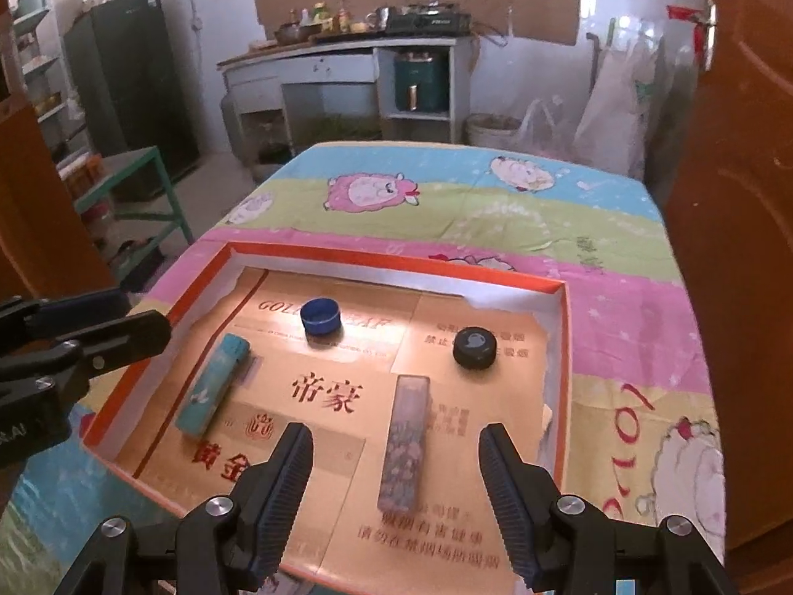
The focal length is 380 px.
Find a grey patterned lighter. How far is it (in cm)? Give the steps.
Pixel: (404, 447)
Edge pixels: (387, 442), (425, 447)
Size in pixels = √((425 - 387)² + (447 - 442)²) = 38 px
Actual size ≈ 2.1 cm
Distance from the camera = focal length · actual size / size in pixels = 380 · 2.1 / 38 = 21.0 cm
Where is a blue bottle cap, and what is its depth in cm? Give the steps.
Pixel: (321, 316)
Edge pixels: (301, 319), (341, 315)
Size in pixels = √((341 - 301)² + (319 - 315)²) = 40 px
Actual size ≈ 3.1 cm
Distance from the camera = focal length · actual size / size in pixels = 380 · 3.1 / 40 = 29.4 cm
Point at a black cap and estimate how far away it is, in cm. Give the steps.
Pixel: (475, 347)
Edge pixels: (452, 348), (497, 348)
Size in pixels = 497 - 452 = 45 px
Actual size ≈ 3.0 cm
Distance from the camera = focal length · actual size / size in pixels = 380 · 3.0 / 45 = 25.3 cm
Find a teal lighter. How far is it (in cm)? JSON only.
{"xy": [212, 388], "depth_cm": 24.0}
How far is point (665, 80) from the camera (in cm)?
92.1
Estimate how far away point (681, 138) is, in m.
0.973
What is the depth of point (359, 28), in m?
1.505
